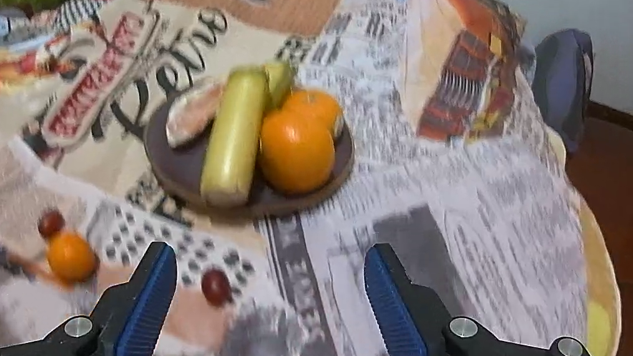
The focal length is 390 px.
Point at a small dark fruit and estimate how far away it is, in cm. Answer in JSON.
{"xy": [215, 283], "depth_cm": 25.0}
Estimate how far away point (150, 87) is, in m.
0.43
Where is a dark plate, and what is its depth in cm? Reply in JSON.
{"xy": [176, 168], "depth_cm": 32.5}
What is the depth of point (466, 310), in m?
0.24
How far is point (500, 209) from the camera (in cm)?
30.2
